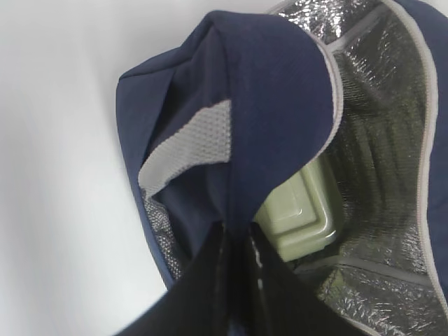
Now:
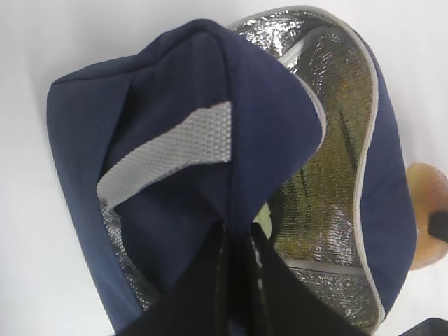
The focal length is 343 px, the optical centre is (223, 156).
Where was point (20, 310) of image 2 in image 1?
[100, 291]
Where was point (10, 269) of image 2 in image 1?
[92, 253]
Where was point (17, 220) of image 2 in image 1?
[97, 208]
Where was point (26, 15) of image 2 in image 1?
[103, 16]
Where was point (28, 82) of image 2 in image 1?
[105, 80]
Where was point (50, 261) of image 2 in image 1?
[126, 247]
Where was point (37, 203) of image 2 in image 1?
[114, 193]
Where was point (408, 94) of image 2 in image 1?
out of view
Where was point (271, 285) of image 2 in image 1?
on the gripper
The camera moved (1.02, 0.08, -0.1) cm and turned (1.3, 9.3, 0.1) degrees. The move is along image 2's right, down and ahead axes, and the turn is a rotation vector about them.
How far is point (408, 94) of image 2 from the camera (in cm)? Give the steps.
In image 1: out of view, so can't triangulate
Estimated depth ≈ 49.7 cm
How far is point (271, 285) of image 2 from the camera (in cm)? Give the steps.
In image 1: it moves with the camera, so can't triangulate
Estimated depth ≈ 8.5 cm
